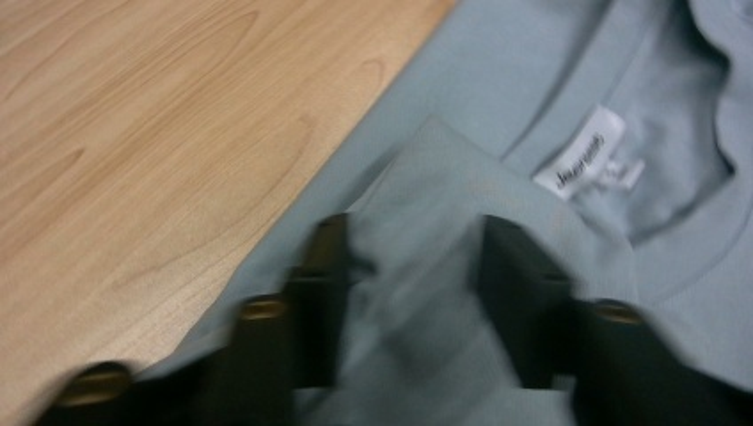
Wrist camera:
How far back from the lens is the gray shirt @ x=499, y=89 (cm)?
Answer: 15.6
